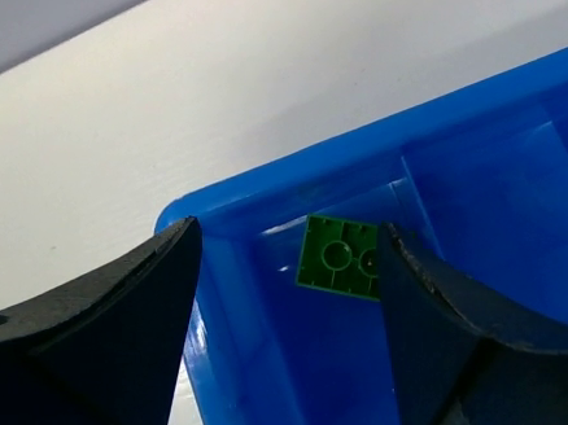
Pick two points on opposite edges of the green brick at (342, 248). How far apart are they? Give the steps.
Real span ≈ 3.2 cm
Endpoints: (336, 293), (347, 220)
Span in pixels = sqrt((347 - 336)^2 + (293 - 220)^2) = 74 px
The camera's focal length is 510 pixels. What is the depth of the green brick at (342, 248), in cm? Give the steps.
Distance from the camera = focal length * real span / span in pixels = 510 * 3.2 / 74 = 22.1 cm
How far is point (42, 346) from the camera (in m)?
0.063
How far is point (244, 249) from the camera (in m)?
0.243
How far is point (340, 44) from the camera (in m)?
0.268
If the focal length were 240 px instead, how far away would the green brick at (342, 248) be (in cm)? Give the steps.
Distance from the camera = focal length * real span / span in pixels = 240 * 3.2 / 74 = 10.4 cm
